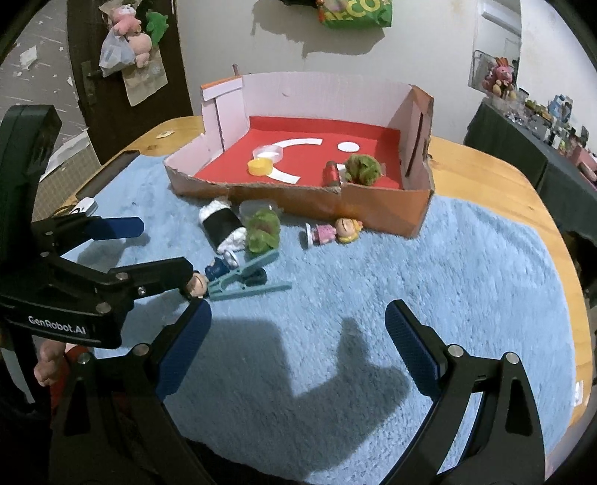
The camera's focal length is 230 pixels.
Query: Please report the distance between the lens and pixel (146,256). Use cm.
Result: around 19.9 centimetres
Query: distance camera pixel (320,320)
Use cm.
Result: around 15.3 centimetres
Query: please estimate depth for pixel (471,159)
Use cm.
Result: around 32.8 centimetres
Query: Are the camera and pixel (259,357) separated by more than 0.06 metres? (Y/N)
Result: Y
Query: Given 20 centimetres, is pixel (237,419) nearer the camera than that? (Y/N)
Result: Y
